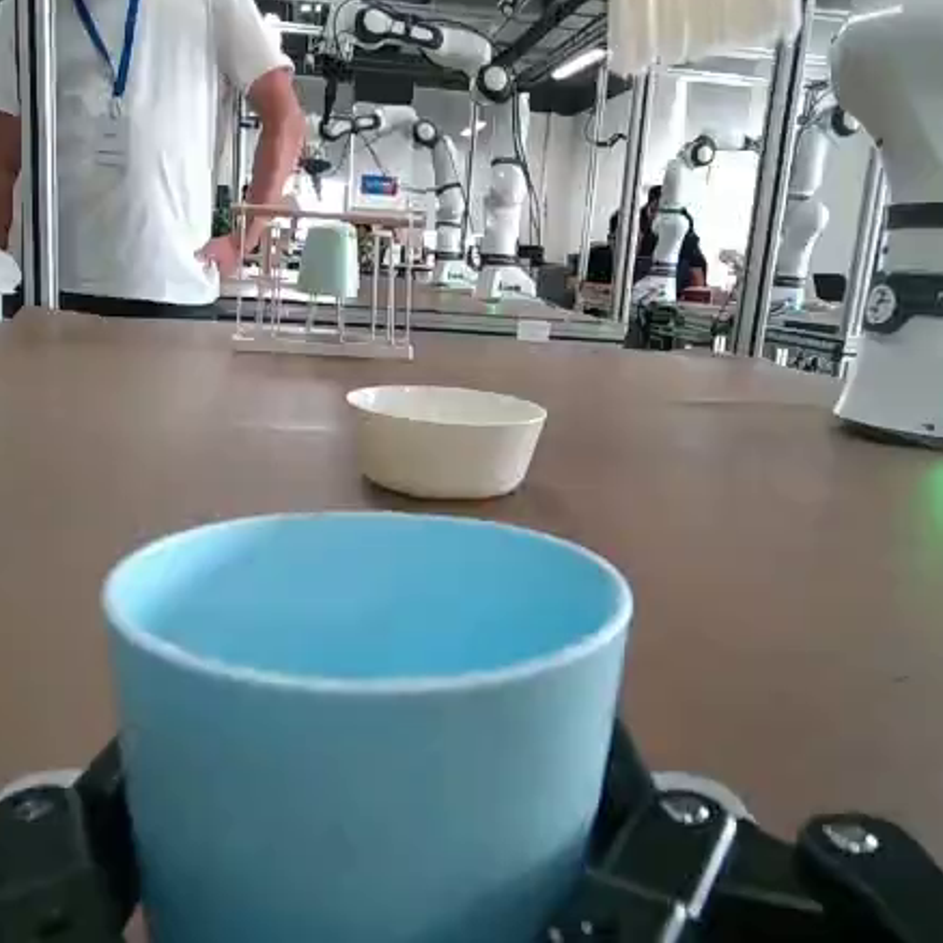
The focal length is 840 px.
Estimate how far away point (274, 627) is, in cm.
14.6
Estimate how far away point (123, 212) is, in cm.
149.3
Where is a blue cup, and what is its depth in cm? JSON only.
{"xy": [371, 696], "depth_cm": 8.6}
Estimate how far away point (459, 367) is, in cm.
102.1
